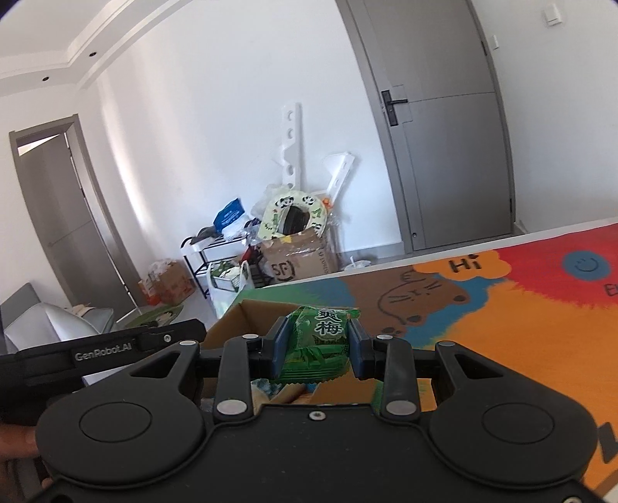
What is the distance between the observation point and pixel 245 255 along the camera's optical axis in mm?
1969

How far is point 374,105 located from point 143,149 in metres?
1.846

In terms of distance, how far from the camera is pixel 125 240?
7.562ft

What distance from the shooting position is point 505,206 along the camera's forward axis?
1.697 metres

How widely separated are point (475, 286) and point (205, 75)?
208.8cm

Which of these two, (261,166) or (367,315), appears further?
(261,166)

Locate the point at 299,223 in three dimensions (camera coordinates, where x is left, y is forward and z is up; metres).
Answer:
(0.108, 1.745, 0.197)

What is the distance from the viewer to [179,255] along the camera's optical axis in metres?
2.404

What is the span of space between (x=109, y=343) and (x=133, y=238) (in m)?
2.781

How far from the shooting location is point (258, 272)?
205.1 centimetres

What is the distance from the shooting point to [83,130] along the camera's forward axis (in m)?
1.935

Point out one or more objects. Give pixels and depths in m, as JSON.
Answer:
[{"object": "colourful mat", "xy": [501, 306], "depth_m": 0.322}, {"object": "green plum snack packet", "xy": [318, 341], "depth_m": 0.124}]

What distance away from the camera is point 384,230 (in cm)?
195.2

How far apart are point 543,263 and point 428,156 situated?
59.16 inches

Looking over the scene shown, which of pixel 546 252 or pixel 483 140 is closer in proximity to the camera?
pixel 546 252

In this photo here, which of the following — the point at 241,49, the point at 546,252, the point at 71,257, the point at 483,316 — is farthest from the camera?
the point at 71,257

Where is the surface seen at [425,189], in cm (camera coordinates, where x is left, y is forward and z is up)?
(-71.0, 177.1, 43.3)

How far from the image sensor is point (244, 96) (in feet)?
5.524
